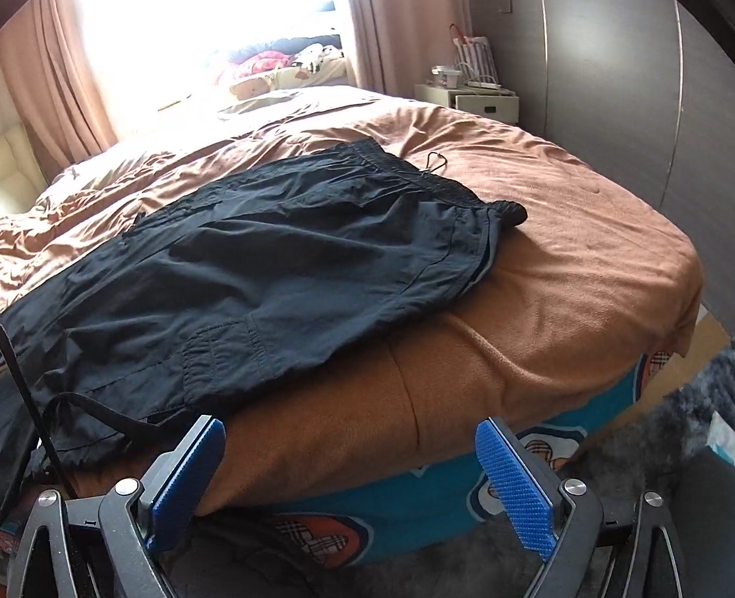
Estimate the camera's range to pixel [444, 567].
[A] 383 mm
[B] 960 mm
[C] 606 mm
A
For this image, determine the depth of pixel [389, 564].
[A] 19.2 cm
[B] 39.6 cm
B
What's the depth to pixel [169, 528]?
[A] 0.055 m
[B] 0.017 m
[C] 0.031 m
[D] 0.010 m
A
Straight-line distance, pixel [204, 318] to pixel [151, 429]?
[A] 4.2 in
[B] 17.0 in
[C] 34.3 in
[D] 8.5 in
A
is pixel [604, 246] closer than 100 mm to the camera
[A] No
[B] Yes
A
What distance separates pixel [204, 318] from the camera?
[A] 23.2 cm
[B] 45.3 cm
A
